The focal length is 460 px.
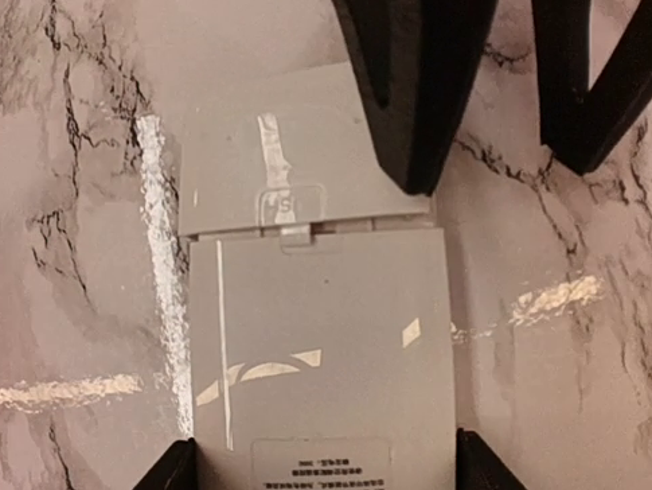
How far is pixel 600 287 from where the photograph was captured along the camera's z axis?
0.10 meters

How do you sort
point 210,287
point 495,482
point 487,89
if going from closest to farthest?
1. point 495,482
2. point 210,287
3. point 487,89

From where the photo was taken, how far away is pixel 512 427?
0.327ft

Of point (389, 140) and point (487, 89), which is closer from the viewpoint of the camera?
point (389, 140)

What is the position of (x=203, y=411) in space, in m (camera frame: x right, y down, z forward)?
(-0.025, 0.035, 0.090)

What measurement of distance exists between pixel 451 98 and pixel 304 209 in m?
0.04

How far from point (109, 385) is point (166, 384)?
17 millimetres

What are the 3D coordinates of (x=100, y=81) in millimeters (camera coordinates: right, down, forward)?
(-70, -50, 126)

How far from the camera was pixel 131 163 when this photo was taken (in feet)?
0.39

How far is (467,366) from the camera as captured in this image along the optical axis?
0.340ft

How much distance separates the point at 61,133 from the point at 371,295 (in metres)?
0.11

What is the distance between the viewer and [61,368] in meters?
0.11

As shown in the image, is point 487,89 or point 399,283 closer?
point 399,283

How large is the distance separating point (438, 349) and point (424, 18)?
62mm

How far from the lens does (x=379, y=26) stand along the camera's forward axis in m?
0.07

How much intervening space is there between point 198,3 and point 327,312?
0.344 feet

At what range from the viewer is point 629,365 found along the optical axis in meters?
0.10

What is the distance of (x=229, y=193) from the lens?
9.8 cm

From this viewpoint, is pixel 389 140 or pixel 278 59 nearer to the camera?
pixel 389 140

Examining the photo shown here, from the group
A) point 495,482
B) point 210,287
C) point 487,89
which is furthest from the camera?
point 487,89

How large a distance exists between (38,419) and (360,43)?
0.413 feet

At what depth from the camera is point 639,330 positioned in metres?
0.10

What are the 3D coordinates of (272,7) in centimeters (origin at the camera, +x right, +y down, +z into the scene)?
(-1.6, -7.1, 12.6)
